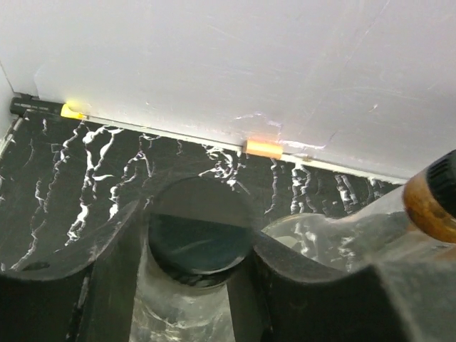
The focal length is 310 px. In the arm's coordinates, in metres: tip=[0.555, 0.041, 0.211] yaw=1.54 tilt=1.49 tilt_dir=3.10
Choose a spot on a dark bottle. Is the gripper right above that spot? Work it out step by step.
Dark bottle: at (432, 216)
Going straight down, the gripper lands at: (156, 301)
Gap right in the image ~ 0.087 m
Gap up in the image ~ -0.020 m (as if seen from straight overhead; perspective puts the point's pixel above the landing spot)
Image right, in the arm's axes = (cos(yaw), sin(yaw)) = (cos(1.54), sin(1.54)) = (0.031, 1.000)
Image up, in the arm's axes = (-sin(yaw), cos(yaw)) = (-1.000, 0.031)
Move = gap right * image right + gap up * image up = 0.087 * (0.031, 1.000) + (-0.020) * (-1.000, 0.031) = (0.023, 0.086) m
Goal = tip + move = (0.555, 0.041) + (0.023, 0.086) = (0.578, 0.127) m
Length of the move = sqrt(0.023**2 + 0.086**2) = 0.089 m
Lined up (within 0.02 m)? 0.089 >= 0.02, so no
